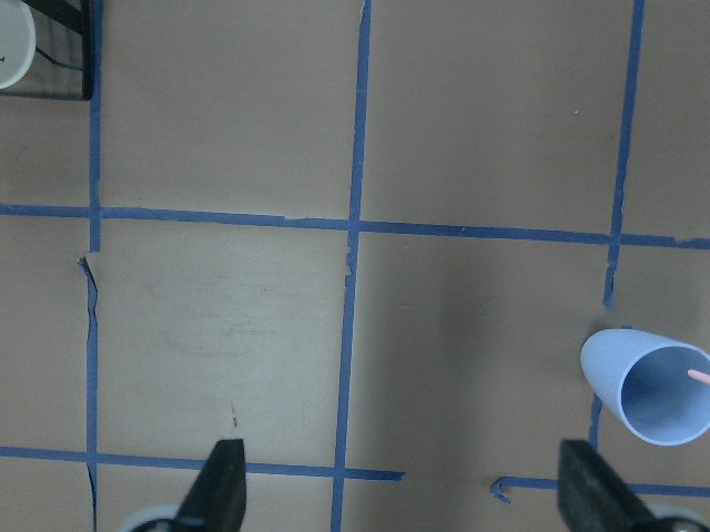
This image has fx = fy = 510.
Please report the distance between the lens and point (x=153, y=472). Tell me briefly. Estimated at 50cm.
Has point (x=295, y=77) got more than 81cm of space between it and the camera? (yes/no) No.
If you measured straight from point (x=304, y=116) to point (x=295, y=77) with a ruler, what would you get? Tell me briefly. Roughly 4cm.
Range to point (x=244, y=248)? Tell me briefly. 48cm.
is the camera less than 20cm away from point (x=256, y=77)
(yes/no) No.
